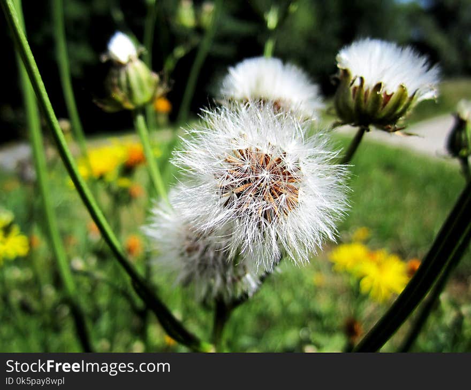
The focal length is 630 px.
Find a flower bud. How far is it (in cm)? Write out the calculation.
Position in the image: (381, 83)
Endpoints: (335, 95), (438, 69)
Apparent size = sqrt((438 - 335)**2 + (95 - 69)**2) = 106 px
True size ~ 1.9 cm
Depth = focal length * true size / apparent size = 630 * 1.9 / 106 = 11.3 cm
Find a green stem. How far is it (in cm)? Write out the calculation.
Position in the image: (150, 155)
Endpoints: (136, 110), (167, 202)
Apparent size = sqrt((167 - 136)**2 + (202 - 110)**2) = 97 px
True size ~ 2.0 cm
Depth = focal length * true size / apparent size = 630 * 2.0 / 97 = 13.0 cm
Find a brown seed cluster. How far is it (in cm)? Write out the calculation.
Position in the image: (260, 184)
Endpoints: (225, 160), (297, 200)
Apparent size = sqrt((297 - 225)**2 + (200 - 160)**2) = 82 px
True size ~ 1.4 cm
Depth = focal length * true size / apparent size = 630 * 1.4 / 82 = 10.8 cm
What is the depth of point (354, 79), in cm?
11.0
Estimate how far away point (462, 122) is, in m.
0.139
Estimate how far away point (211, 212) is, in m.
0.101
